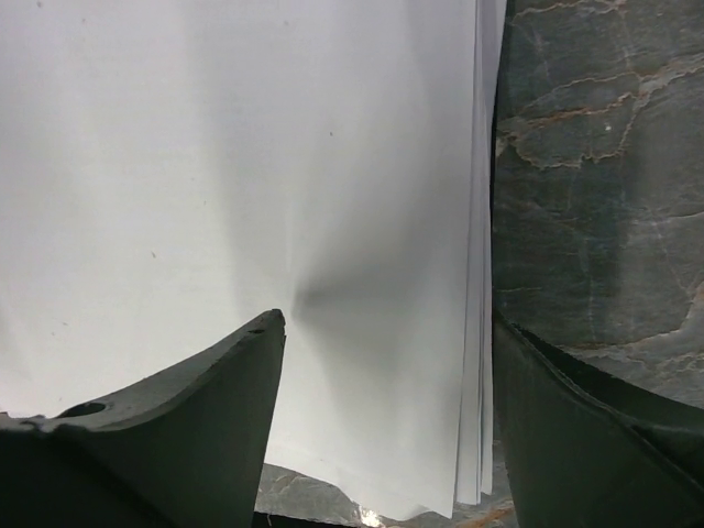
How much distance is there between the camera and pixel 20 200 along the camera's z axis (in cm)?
18.6

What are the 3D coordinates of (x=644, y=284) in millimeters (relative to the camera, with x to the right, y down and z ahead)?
(86, 6, 133)

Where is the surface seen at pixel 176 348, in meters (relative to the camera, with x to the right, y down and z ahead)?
(-0.067, 0.032, 0.187)

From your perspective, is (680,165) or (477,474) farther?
(477,474)

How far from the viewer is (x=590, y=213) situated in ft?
0.430

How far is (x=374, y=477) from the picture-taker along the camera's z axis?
0.585ft

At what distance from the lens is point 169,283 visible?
0.586 feet

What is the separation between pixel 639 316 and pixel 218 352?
11.9 centimetres

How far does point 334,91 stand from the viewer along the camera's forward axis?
0.138 m

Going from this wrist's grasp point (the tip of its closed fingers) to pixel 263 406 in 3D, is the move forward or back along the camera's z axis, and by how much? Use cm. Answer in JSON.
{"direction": "back", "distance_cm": 2.3}

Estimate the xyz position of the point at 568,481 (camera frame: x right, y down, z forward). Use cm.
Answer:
(3.7, 3.7, 7.9)

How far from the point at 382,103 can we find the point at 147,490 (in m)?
0.109

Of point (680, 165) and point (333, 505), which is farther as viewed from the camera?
point (333, 505)

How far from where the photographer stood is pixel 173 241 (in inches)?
6.79

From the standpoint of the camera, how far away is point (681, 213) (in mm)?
124

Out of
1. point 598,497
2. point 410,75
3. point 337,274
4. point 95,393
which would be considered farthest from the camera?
point 95,393

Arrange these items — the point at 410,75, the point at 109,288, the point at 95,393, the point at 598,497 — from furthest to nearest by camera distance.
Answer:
the point at 95,393 → the point at 109,288 → the point at 410,75 → the point at 598,497

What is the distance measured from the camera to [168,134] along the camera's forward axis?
0.521 ft

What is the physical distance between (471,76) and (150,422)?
0.363 ft

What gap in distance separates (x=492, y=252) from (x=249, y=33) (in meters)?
0.097

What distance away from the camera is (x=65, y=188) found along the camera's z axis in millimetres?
178

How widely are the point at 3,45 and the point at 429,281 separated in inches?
6.37

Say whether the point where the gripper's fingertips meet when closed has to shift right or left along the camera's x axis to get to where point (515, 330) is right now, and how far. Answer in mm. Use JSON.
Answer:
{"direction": "right", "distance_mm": 32}

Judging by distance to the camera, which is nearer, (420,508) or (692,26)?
(692,26)

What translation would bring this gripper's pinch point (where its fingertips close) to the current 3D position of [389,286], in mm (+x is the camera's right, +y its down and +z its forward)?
(3, -11, 2)

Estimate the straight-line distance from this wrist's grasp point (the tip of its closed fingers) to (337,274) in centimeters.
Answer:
2.1

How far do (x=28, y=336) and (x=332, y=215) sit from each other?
0.492 feet
